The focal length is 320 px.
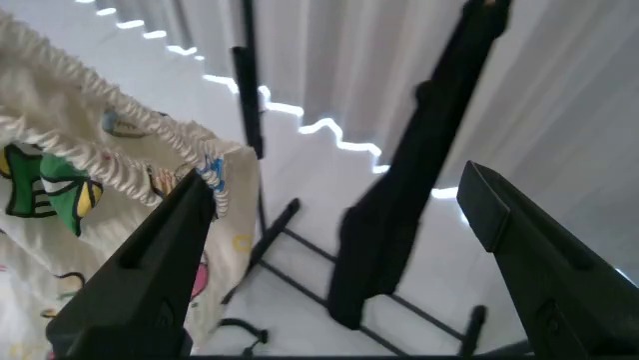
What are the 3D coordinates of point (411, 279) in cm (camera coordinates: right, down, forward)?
(32.5, 34.6, 112.1)

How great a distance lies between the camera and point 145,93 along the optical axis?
1.472m

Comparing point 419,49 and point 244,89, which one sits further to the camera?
point 419,49

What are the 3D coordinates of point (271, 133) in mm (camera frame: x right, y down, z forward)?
(-206, -201, 1412)

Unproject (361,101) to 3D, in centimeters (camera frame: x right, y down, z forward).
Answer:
(16.4, -29.3, 121.5)

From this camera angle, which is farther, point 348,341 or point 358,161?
point 358,161

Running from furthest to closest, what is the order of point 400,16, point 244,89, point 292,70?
point 292,70 → point 400,16 → point 244,89

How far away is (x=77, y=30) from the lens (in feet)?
5.503

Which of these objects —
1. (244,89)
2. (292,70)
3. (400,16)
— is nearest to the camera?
(244,89)

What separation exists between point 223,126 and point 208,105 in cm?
14.8

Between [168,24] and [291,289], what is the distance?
1.374 m

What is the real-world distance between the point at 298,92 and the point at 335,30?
346mm

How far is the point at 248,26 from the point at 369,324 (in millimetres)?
914

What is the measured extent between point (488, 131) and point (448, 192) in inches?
13.32

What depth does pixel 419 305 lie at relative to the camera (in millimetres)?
1069

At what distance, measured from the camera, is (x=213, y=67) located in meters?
1.516

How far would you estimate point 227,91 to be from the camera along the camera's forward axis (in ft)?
5.000

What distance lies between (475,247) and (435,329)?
35.5 centimetres

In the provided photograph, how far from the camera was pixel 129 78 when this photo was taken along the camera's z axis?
1.515m

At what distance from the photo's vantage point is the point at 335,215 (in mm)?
1227

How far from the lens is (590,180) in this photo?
3.098ft

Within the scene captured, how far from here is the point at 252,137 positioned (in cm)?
73.4
